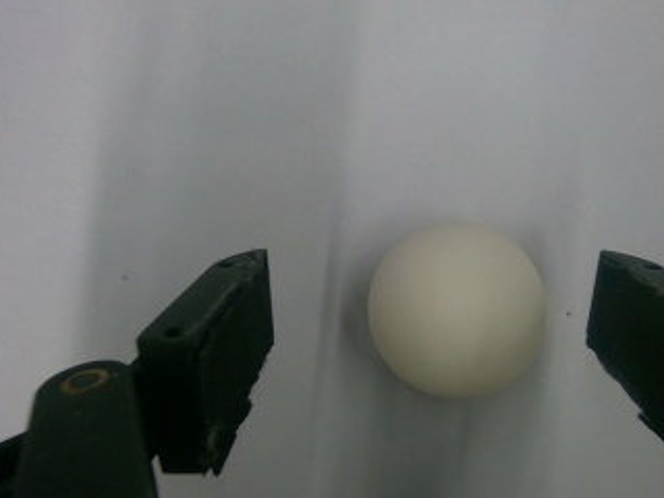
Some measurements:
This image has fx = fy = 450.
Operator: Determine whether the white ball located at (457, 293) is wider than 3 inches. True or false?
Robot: False.
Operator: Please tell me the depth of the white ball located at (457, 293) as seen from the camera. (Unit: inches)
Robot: 3.8
